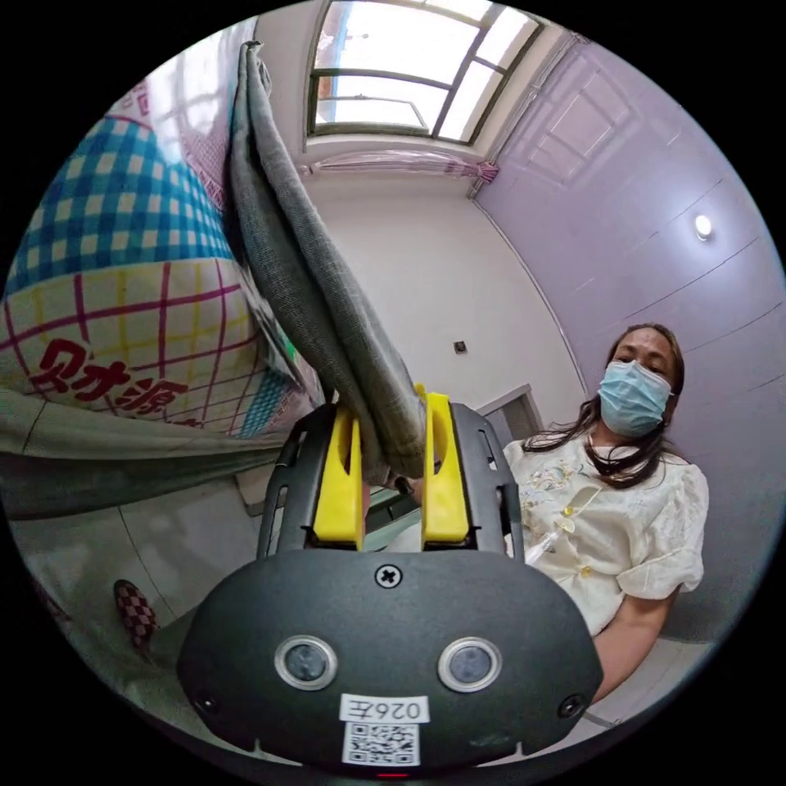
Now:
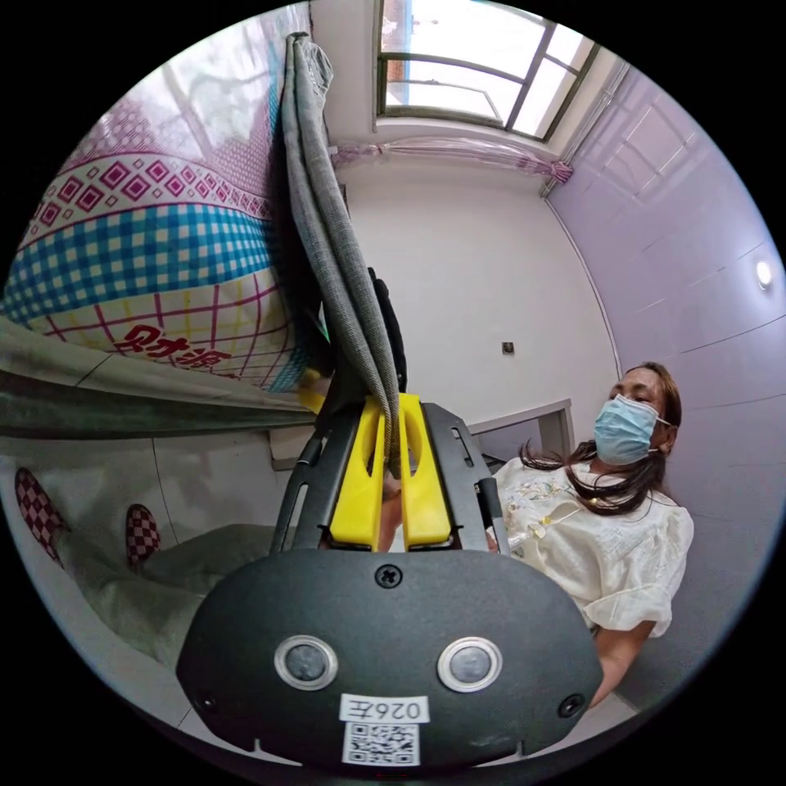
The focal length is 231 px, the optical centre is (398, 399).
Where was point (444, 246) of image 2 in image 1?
[381, 258]
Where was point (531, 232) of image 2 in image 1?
[464, 233]
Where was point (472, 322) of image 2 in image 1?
[420, 328]
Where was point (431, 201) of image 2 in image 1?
[364, 215]
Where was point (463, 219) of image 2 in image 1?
[396, 229]
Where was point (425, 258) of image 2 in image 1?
[364, 272]
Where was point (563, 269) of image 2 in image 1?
[499, 263]
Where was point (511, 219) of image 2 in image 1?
[443, 223]
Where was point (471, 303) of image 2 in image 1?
[416, 310]
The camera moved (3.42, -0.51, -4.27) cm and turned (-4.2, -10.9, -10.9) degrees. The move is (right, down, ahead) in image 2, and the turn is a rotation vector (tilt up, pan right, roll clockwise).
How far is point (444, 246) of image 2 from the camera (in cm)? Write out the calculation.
In image 1: (381, 258)
Lens distortion: too large to triangulate
Depth by eye ≈ 151.3 cm
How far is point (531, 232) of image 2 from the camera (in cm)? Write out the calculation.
In image 1: (464, 233)
Lens distortion: too large to triangulate
Depth by eye ≈ 159.3 cm
